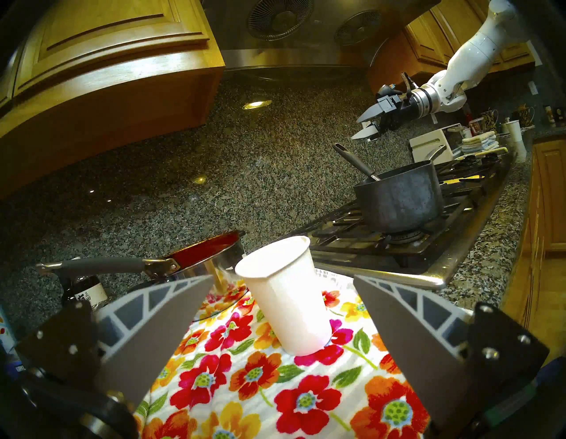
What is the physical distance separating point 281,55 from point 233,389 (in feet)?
3.114

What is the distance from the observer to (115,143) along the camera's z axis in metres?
0.522

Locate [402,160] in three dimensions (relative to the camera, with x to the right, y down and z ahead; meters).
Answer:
(0.663, -0.334, 1.135)

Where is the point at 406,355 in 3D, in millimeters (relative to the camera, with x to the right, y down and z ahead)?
(44, 48, 69)

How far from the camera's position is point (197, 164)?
646 mm

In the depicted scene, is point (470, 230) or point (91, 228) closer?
point (470, 230)

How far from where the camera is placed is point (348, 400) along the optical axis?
0.472 ft

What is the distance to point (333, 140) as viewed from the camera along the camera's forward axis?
905 millimetres

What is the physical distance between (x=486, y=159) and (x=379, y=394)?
844 millimetres

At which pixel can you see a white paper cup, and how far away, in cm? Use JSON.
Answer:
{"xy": [285, 293], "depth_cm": 18.9}

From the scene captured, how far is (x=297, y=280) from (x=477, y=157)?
3.302ft

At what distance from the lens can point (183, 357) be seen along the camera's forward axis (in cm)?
27.3

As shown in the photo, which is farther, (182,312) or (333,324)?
(333,324)

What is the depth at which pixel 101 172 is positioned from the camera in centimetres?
52.3

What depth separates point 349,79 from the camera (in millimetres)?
984

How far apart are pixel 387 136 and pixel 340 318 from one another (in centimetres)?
111.6

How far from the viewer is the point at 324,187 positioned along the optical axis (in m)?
0.868

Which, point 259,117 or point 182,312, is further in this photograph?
point 259,117
